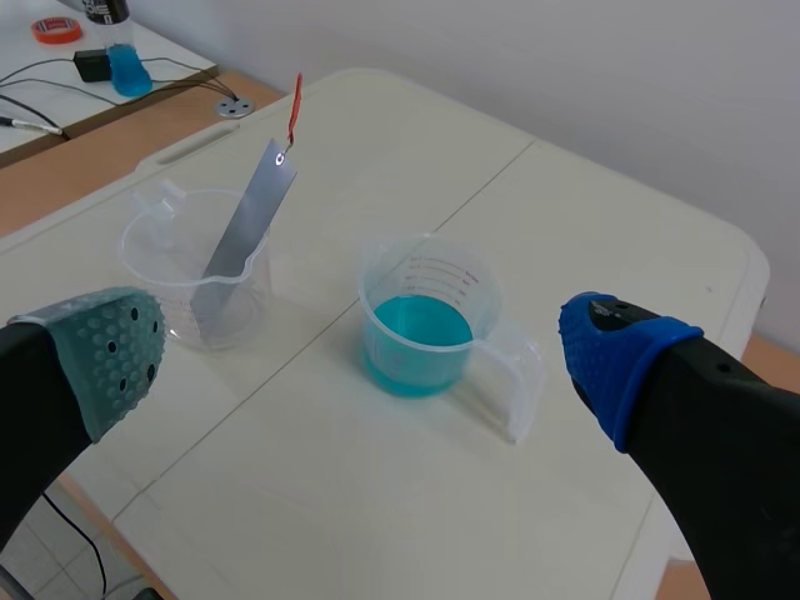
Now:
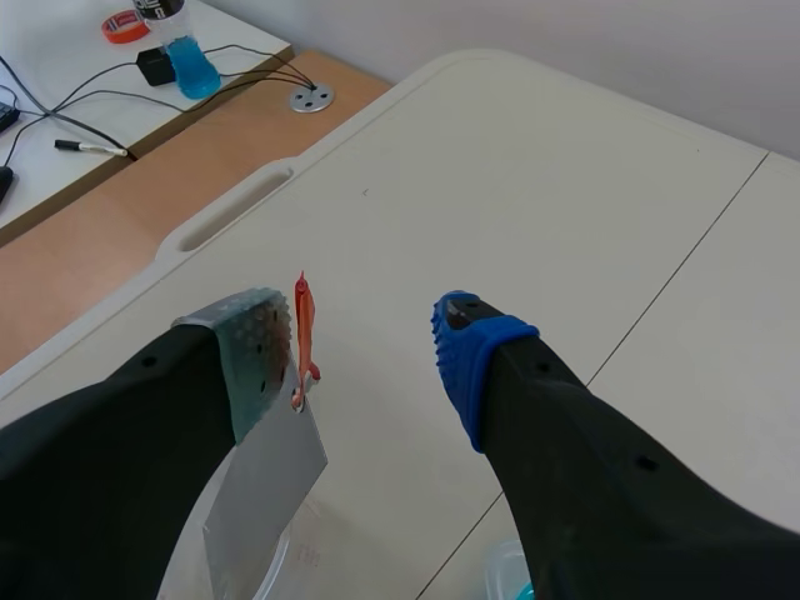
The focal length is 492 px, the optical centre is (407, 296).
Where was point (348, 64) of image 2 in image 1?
[266, 85]
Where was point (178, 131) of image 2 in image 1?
[110, 121]
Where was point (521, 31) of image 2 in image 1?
[402, 67]
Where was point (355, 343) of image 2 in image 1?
[287, 218]
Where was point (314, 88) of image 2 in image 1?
[236, 99]
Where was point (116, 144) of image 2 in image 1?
[52, 123]
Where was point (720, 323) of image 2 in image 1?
[504, 214]
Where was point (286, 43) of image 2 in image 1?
[212, 63]
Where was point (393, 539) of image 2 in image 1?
[312, 308]
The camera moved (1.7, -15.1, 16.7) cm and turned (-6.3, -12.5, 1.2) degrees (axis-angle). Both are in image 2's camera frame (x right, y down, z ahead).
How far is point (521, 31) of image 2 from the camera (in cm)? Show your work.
In image 1: (402, 67)
Lens distortion: small
With the camera's turn undone = (402, 67) rotated by (6.3, 12.5, -1.2) degrees = (508, -10)
Shift in y = -10 - 31 = -41 px
Pixels from centre = -10 - 296 = -306 px
Depth = (focal length * move down - pixels from centre * move ahead) / shift = (492 * (-15.1) - (-306) * 16.7) / (-41) = (-7429.2 - (-5110.2)) / (-41) = -2319 / (-41) = 56.6 cm
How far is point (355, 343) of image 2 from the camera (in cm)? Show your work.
In image 1: (287, 218)
Lens distortion: small
With the camera's turn undone = (287, 218) rotated by (6.3, 12.5, -1.2) degrees = (393, 166)
Shift in y = 166 - 343 = -177 px
Pixels from centre = 166 - 296 = -130 px
Depth = (focal length * move down - pixels from centre * move ahead) / shift = (492 * (-15.1) - (-130) * 16.7) / (-177) = (-7429.2 - (-2171)) / (-177) = -5258.2 / (-177) = 29.7 cm
